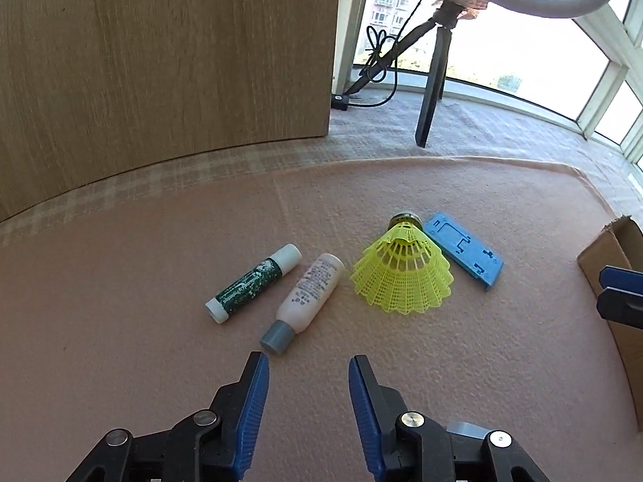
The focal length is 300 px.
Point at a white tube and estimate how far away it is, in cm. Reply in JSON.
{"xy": [319, 280], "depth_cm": 18.4}
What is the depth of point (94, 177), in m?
0.23
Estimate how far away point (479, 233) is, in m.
0.25
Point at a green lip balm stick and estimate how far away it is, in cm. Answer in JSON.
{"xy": [246, 289], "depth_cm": 18.1}
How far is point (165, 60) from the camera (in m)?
0.18
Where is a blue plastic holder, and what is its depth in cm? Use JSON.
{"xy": [484, 265], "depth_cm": 22.0}
